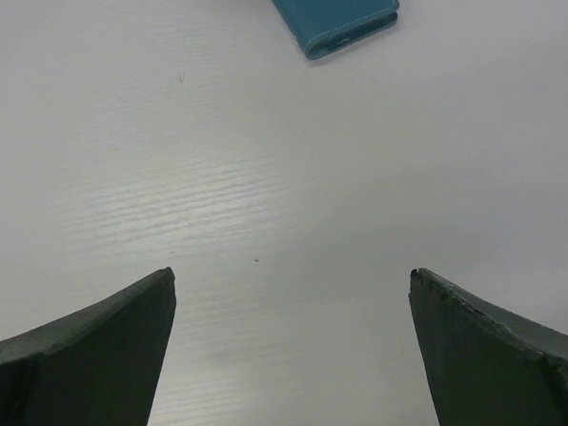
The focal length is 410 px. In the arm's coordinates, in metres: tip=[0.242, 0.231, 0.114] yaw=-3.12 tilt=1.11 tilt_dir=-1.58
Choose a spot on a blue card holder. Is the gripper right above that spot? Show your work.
Blue card holder: pixel (329, 24)
Spot straight below the gripper: (282, 295)
Gap right in the image ≈ 0.029 m
Gap up in the image ≈ 0.175 m
Image right, in the arm's axes = (cos(yaw), sin(yaw)) = (cos(-3.12), sin(-3.12)) = (-1.000, -0.022)
Image up, in the arm's axes = (-sin(yaw), cos(yaw)) = (0.022, -1.000)
Move = gap right × image right + gap up × image up = 0.029 × (-1.000, -0.022) + 0.175 × (0.022, -1.000) = (-0.025, -0.176) m
New position = tip + move = (0.242, 0.231) + (-0.025, -0.176) = (0.217, 0.055) m
Distance to move = √((-0.025)² + (-0.176)²) = 0.178 m
Lined up (within 0.02 m)? 0.178 ≥ 0.02, so no
